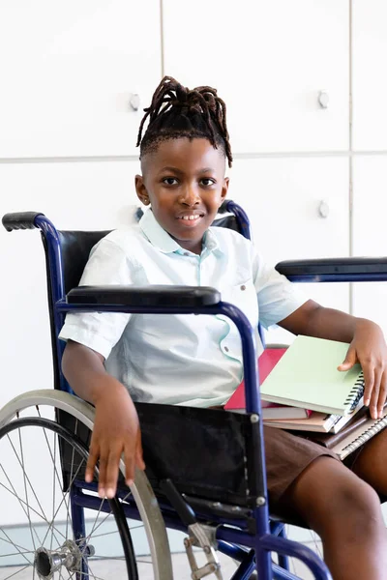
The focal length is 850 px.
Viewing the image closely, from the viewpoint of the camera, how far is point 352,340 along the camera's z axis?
4.24 feet

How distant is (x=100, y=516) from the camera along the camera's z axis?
2.22 metres

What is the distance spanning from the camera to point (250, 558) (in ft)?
4.17

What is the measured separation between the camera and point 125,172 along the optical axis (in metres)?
2.06

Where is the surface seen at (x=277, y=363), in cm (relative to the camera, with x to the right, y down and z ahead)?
(12, 11, 124)

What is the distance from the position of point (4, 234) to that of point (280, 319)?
0.83m

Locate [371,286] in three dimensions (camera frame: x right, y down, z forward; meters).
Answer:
(0.46, -0.01, 2.18)

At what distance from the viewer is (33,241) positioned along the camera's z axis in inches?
81.0

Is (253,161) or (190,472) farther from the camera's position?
(253,161)

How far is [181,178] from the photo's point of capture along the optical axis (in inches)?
53.9

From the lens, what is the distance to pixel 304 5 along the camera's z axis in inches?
81.7

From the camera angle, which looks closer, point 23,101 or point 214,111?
point 214,111

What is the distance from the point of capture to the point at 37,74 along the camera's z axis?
2027 mm

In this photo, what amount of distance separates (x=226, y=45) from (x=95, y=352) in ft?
3.60

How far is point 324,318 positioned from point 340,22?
0.97m

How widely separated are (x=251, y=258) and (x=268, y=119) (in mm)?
692

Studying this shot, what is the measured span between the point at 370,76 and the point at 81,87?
0.71 m

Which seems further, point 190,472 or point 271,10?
point 271,10

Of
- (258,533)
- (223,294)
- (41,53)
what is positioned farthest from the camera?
(41,53)

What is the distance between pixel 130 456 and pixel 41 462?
3.66 feet

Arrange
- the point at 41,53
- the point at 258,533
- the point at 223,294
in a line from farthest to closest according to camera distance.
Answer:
the point at 41,53 → the point at 223,294 → the point at 258,533

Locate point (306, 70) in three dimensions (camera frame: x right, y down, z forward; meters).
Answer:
(0.28, -0.54, 2.09)

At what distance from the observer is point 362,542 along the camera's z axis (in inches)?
40.0
